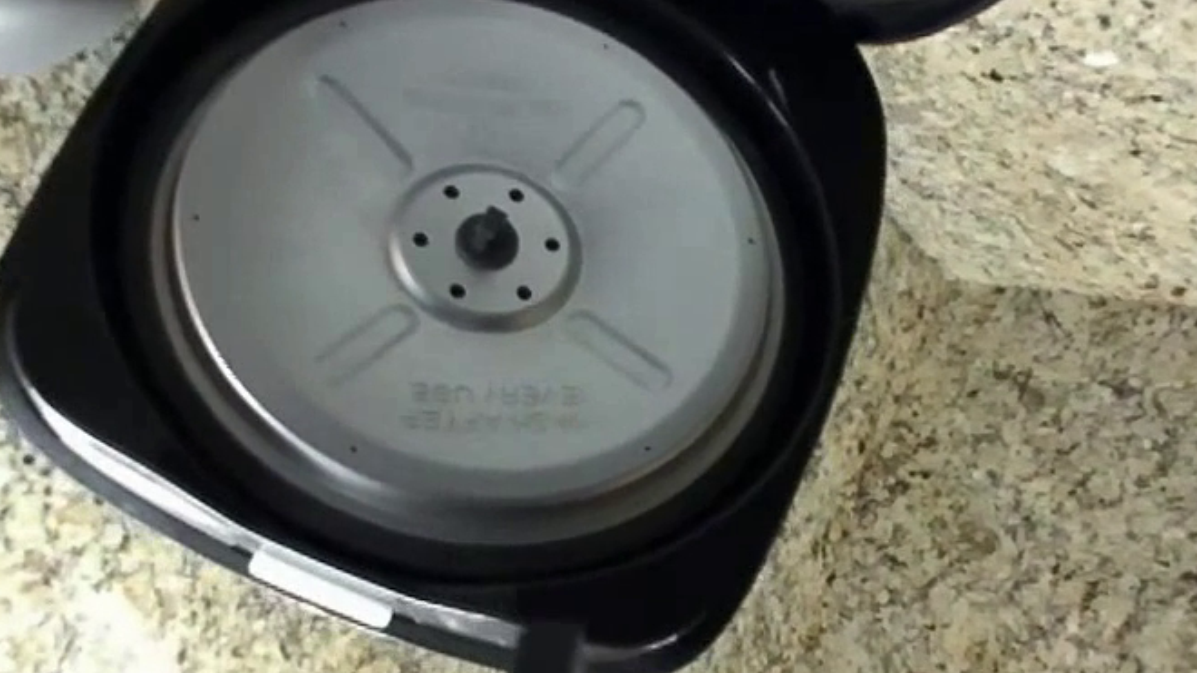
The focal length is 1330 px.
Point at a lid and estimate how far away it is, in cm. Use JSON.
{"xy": [470, 243], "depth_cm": 39.8}
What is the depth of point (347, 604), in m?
0.368
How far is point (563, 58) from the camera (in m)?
0.427
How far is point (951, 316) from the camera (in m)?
1.108
